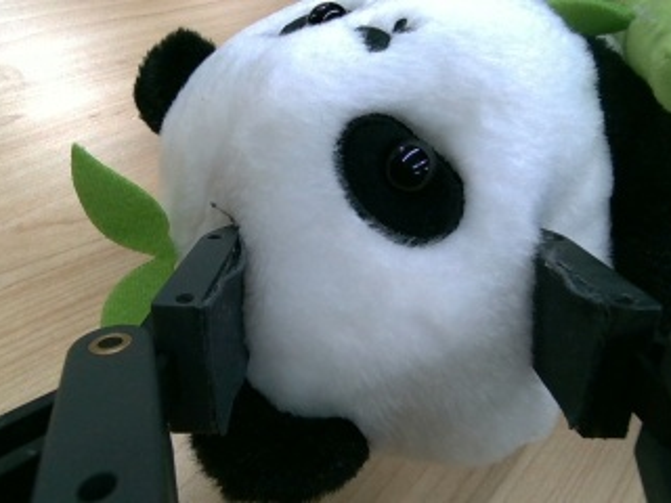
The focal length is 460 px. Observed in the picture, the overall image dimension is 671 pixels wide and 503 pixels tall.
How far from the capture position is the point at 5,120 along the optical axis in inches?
7.29

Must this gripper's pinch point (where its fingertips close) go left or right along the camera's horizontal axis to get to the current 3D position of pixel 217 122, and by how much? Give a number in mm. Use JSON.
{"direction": "left", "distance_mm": 34}

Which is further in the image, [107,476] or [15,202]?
[15,202]

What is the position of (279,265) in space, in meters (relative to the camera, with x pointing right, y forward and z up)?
(-0.010, 0.082, -0.002)

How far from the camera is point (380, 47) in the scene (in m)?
0.081

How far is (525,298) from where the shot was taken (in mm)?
80

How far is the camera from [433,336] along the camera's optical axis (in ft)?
0.252

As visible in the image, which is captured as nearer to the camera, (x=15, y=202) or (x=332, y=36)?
(x=332, y=36)

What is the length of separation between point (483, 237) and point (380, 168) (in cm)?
2.1

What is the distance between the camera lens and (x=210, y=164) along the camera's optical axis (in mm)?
95

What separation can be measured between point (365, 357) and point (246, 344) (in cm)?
2.3

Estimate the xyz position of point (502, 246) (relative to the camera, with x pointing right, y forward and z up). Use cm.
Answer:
(2.9, 7.8, 0.1)

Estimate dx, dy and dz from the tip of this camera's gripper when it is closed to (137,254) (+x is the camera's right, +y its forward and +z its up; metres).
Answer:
(-0.081, 0.050, 0.005)

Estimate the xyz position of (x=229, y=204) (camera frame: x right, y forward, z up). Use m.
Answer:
(-0.021, 0.091, 0.009)

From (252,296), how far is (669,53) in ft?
0.274

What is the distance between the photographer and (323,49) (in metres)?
0.082

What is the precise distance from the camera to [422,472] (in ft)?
0.462

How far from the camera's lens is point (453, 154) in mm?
79

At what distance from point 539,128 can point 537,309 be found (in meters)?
0.032

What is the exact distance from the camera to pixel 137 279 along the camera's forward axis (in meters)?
0.143

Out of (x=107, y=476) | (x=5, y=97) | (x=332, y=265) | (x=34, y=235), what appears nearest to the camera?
(x=107, y=476)

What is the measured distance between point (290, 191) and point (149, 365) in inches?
1.47

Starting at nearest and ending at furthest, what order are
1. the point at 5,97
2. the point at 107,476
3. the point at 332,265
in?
the point at 107,476 < the point at 332,265 < the point at 5,97

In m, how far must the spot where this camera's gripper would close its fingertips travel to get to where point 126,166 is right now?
0.126

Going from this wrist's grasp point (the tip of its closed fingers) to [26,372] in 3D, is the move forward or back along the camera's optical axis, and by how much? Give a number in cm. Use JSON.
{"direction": "forward", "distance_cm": 2.0}

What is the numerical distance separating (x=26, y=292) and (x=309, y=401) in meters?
0.115
